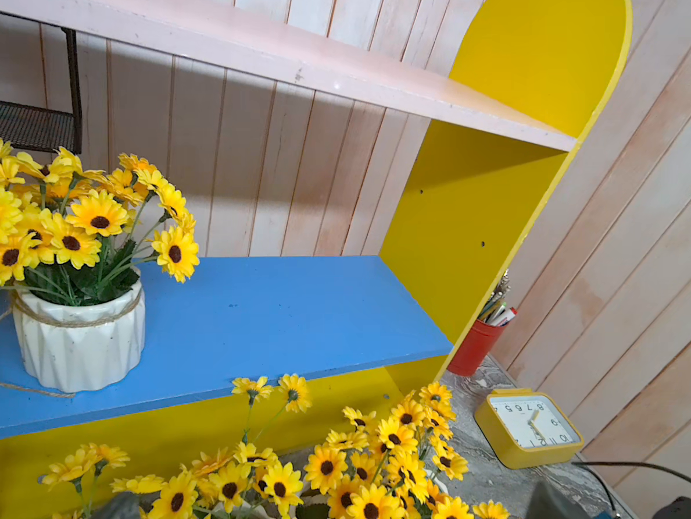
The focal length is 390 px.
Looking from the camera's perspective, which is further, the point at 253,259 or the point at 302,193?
the point at 302,193

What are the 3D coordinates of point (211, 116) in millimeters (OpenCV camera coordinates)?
(-195, -192, 570)

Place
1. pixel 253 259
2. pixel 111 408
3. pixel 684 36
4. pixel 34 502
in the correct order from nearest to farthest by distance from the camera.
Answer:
pixel 111 408, pixel 34 502, pixel 253 259, pixel 684 36

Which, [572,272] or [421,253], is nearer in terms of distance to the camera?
[421,253]

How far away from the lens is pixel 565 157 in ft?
1.291

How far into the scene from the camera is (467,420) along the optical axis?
0.613 metres

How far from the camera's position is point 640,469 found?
0.635m

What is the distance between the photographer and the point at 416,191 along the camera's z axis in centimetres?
56.9

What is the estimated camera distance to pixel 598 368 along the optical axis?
0.692 m

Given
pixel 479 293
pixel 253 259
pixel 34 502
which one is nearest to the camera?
pixel 34 502

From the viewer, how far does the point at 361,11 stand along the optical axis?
0.595 m

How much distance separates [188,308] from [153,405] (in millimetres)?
111

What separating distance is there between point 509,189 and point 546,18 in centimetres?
16.0

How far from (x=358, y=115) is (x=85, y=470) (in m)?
0.592

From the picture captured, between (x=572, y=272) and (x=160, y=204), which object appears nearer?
(x=160, y=204)

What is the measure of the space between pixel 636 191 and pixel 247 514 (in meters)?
0.715

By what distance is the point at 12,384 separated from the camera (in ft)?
0.938

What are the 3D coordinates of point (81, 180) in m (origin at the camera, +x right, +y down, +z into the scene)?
(-0.191, -0.052, 0.279)

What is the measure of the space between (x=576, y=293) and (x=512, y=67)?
1.469ft

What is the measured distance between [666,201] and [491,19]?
399 mm

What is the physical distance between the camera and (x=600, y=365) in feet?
2.265

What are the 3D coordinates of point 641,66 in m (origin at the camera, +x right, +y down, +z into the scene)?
(0.469, -0.285, 0.652)

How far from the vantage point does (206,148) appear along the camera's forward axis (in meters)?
0.589
